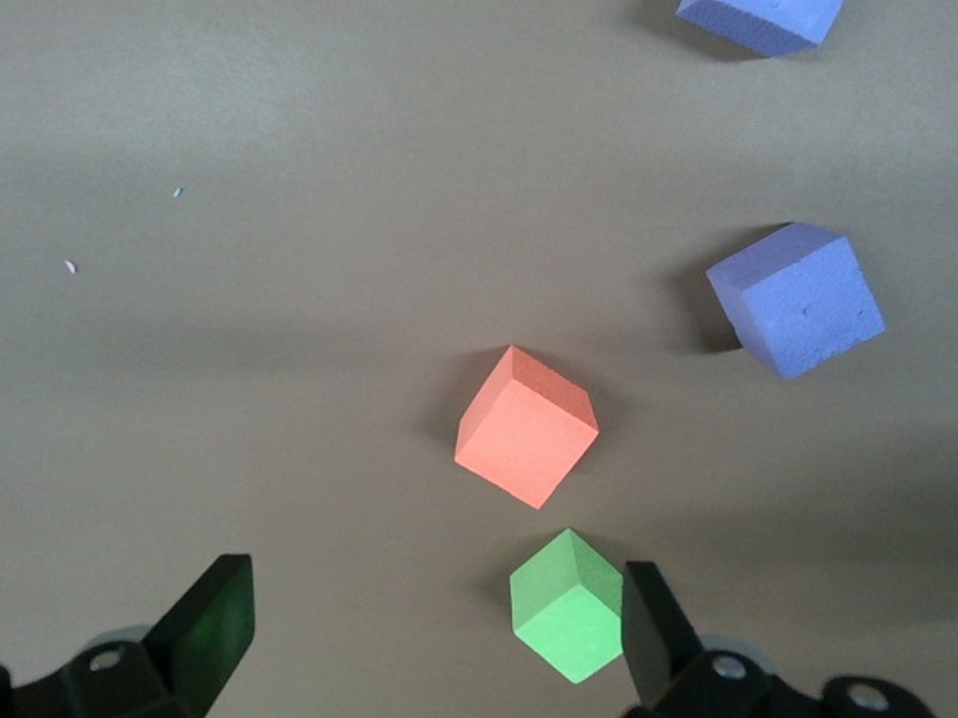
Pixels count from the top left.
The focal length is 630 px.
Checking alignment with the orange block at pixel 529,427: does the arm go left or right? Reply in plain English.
The side of the gripper that the orange block at pixel 529,427 is on is the right.
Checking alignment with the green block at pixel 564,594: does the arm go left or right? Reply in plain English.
The side of the gripper that the green block at pixel 564,594 is on is the right.
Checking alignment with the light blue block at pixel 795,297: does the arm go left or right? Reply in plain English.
The side of the gripper that the light blue block at pixel 795,297 is on is the right.
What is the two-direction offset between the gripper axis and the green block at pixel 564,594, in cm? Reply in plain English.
The alignment correction needed for the green block at pixel 564,594 in gripper coordinates is 6.4 centimeters right and 10.8 centimeters down.
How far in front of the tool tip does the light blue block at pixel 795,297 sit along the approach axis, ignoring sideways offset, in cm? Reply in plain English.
The approach depth from the fingertips to the light blue block at pixel 795,297 is about 16.7 centimeters.
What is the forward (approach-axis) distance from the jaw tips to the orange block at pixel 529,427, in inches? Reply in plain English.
The approach-axis offset between the TCP and the orange block at pixel 529,427 is 7.6 inches.
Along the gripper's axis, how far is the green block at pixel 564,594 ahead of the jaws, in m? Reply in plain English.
The axial distance from the jaws to the green block at pixel 564,594 is 0.220 meters.
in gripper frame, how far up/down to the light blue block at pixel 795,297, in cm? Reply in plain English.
The up/down offset of the light blue block at pixel 795,297 from the tool axis, in the end effector's frame, is 7.7 centimeters up.
